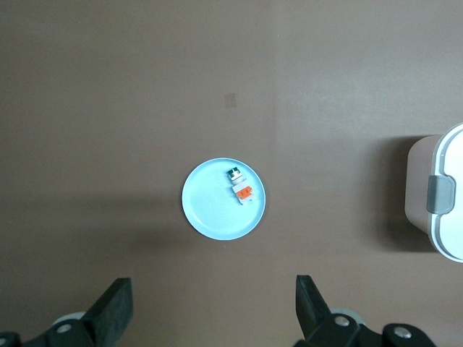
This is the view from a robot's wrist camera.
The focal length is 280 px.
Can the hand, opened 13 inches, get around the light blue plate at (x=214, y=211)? yes
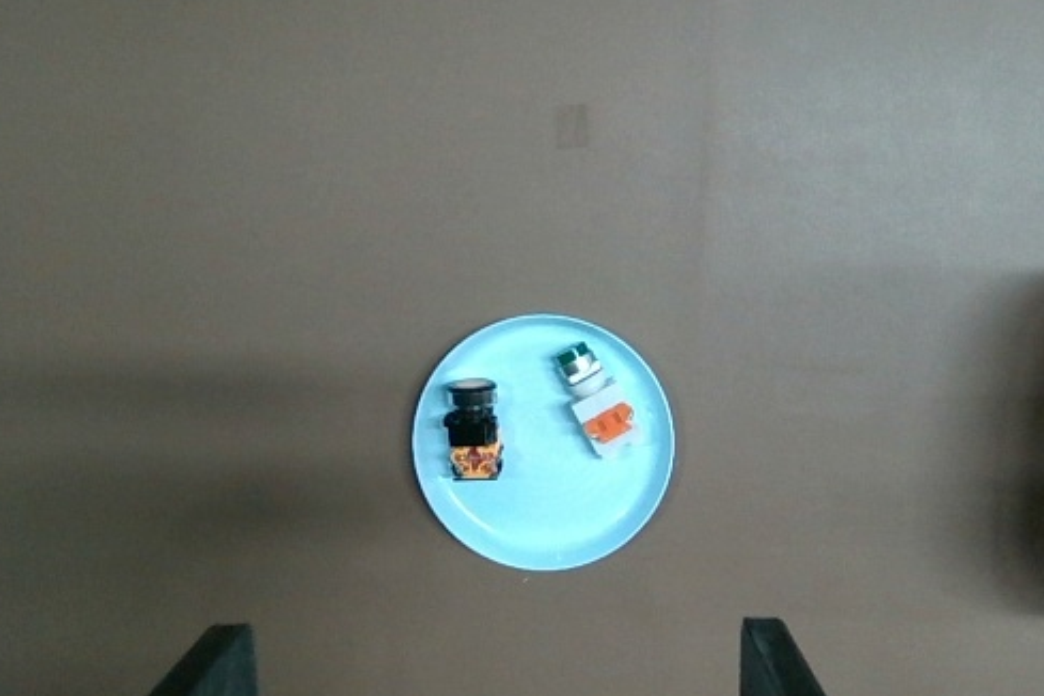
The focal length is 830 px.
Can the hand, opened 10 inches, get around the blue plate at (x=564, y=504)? yes
